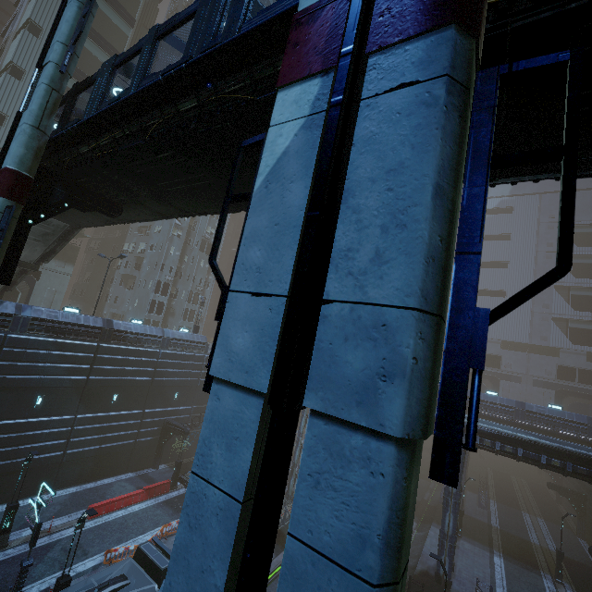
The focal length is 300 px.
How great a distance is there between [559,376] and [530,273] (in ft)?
62.7

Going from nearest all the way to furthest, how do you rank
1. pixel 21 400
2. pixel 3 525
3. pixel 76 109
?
pixel 76 109 → pixel 3 525 → pixel 21 400

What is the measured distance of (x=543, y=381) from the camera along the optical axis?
52344 millimetres

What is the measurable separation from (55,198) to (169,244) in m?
35.1

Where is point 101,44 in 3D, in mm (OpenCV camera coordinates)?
(-25202, -32506, 38312)

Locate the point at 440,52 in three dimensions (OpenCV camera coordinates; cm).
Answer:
(125, -210, 255)

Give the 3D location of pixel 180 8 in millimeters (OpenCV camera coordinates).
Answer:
(-23952, -59735, 61562)

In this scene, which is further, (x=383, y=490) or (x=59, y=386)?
(x=59, y=386)

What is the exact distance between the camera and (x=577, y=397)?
163ft

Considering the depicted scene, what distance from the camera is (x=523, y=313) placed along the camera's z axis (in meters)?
56.1

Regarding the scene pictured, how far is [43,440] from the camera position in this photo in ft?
74.8

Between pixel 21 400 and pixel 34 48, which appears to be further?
pixel 34 48

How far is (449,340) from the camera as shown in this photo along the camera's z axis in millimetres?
2250

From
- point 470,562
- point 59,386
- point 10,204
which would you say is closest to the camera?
point 10,204

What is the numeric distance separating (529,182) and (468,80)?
77577mm

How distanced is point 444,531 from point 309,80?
1195 inches

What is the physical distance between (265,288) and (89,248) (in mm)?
65438

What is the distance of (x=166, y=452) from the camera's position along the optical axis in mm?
32219

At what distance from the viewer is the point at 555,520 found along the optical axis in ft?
126

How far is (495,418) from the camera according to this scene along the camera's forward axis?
34.4m

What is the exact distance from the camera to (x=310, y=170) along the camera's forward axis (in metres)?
3.00

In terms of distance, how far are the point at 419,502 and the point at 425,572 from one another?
53.4 ft

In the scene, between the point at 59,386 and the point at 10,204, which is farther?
the point at 59,386
